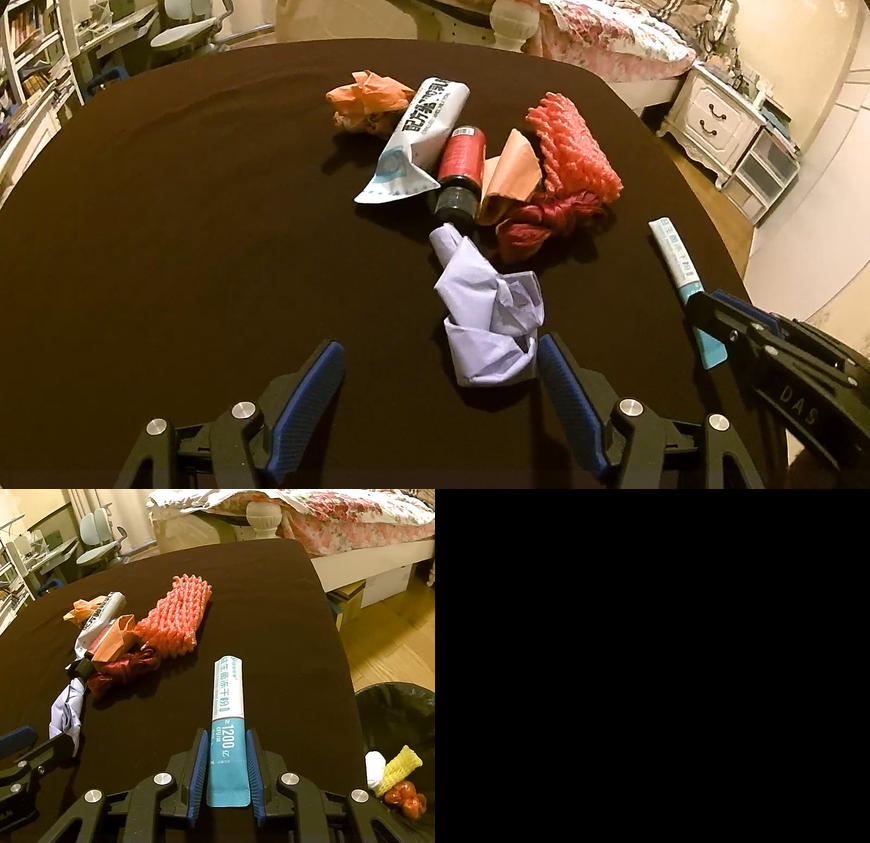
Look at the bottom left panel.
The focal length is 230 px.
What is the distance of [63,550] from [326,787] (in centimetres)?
224.2

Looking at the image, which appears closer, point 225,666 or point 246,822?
point 246,822

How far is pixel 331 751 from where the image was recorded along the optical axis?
109 millimetres

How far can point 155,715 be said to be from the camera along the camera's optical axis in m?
0.15

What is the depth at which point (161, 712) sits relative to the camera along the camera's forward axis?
0.502 ft

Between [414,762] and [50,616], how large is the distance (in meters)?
0.67

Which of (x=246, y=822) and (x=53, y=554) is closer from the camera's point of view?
(x=246, y=822)

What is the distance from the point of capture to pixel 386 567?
2.808 ft

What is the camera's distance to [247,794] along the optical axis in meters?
0.10

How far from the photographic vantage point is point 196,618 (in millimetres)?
189

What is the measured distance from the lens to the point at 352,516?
1.850ft

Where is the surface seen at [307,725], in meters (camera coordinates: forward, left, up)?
(0.124, -0.052, -0.034)

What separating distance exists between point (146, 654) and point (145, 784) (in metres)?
0.11

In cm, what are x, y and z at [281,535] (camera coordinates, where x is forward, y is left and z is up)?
(53.7, -17.1, 36.0)

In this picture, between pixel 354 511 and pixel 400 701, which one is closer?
pixel 400 701

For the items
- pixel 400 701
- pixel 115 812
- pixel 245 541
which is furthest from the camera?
pixel 245 541

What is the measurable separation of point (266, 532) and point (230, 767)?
1.933 ft

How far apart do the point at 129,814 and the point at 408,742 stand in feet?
1.24

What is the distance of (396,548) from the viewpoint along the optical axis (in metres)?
0.79

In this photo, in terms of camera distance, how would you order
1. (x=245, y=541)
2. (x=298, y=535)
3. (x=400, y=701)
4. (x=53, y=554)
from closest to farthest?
(x=400, y=701) → (x=245, y=541) → (x=298, y=535) → (x=53, y=554)

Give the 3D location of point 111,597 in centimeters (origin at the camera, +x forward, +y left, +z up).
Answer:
(22.4, 11.6, 7.6)

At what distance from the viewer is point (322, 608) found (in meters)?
0.19

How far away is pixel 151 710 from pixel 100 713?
0.157ft
